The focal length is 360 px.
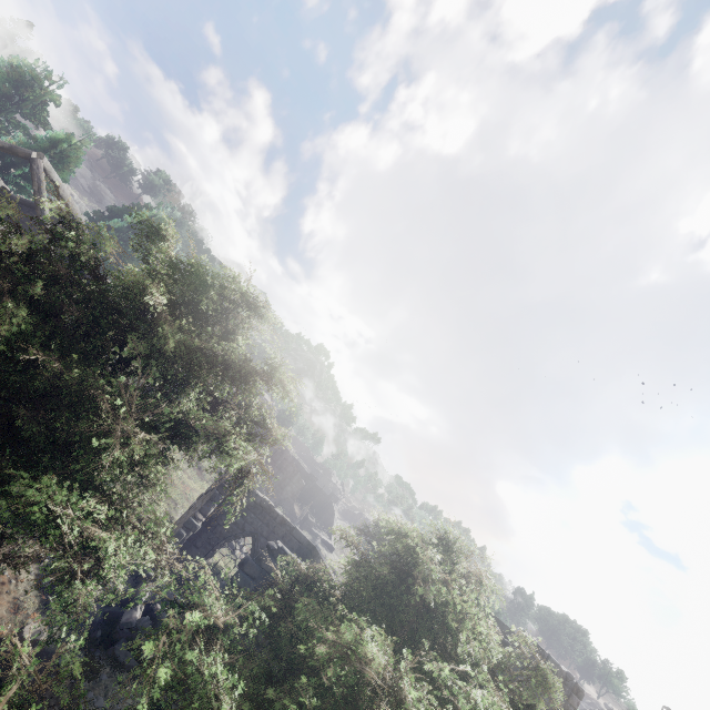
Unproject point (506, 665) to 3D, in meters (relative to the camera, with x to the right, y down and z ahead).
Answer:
(3.10, 6.34, 7.26)

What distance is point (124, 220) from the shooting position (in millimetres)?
32031

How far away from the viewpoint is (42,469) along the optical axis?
5.27 meters

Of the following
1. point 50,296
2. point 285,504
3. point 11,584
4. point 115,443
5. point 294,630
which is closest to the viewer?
point 115,443

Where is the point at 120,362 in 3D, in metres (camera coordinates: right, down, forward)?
(-5.75, 0.18, 8.70)

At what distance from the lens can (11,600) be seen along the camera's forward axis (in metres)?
8.76

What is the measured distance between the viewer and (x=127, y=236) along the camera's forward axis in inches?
1350

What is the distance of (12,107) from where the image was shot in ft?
88.4

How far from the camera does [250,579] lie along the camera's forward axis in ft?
36.2

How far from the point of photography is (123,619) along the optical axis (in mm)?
9922

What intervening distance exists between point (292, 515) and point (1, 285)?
4619 cm

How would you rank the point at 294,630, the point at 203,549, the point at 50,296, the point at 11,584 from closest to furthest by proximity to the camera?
1. the point at 50,296
2. the point at 294,630
3. the point at 11,584
4. the point at 203,549

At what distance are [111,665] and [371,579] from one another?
793 cm

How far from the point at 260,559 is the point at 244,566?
48cm

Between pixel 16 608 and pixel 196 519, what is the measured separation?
5.77 metres

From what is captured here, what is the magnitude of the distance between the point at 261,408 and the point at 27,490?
5.64 metres

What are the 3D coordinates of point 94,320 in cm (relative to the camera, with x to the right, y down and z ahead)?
(-591, -79, 807)

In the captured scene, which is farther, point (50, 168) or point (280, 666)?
point (50, 168)

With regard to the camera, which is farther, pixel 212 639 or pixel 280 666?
pixel 280 666

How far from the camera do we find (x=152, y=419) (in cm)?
687

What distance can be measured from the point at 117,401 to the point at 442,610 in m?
6.06

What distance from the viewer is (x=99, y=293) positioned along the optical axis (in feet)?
26.2

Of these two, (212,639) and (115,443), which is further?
(115,443)
